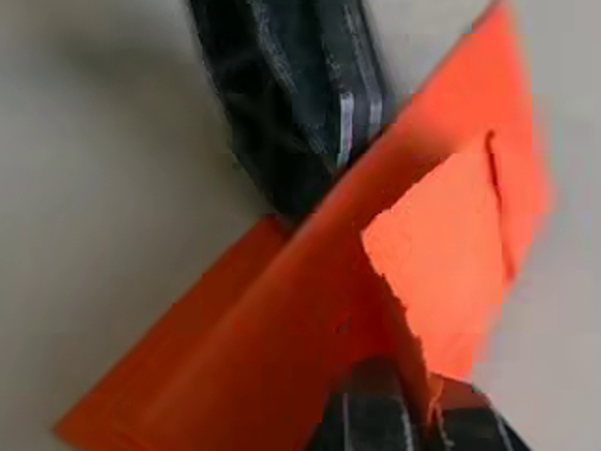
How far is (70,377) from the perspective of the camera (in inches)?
4.52

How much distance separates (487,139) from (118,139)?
0.072 meters

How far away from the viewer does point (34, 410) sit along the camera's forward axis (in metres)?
0.110

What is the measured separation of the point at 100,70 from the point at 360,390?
0.101 meters

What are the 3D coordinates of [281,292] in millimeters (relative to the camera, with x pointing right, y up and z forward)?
(-3, -10, 110)

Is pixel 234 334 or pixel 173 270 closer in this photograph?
pixel 234 334

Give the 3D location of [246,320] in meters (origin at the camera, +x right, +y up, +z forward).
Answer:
(-0.008, -0.014, 0.107)

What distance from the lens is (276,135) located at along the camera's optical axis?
0.436 feet

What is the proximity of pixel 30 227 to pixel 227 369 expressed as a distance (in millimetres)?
48

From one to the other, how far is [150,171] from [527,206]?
0.080 meters

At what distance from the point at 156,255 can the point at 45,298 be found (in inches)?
0.82

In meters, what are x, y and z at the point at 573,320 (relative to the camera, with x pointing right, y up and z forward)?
(0.061, -0.021, 0.158)

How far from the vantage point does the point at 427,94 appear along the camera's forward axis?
0.441 ft

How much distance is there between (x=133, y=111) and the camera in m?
0.153

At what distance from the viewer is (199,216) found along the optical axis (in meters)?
0.143

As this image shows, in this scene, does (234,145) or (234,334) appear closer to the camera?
(234,334)

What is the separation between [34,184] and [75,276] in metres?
0.020

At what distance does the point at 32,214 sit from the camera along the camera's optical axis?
0.430 feet

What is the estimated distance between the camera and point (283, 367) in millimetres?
105

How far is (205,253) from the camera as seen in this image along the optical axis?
0.450ft

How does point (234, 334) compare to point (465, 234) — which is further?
point (465, 234)
